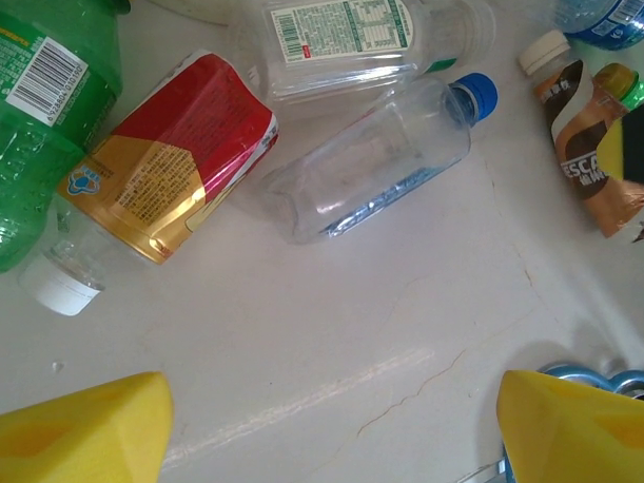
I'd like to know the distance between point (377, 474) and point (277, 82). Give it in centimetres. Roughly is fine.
~24 cm
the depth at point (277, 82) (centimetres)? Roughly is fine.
~20 cm
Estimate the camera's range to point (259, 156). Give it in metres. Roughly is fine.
~0.20 m
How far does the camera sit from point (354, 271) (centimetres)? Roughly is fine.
~27 cm
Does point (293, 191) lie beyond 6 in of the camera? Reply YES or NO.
YES
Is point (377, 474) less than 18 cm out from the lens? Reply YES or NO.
NO
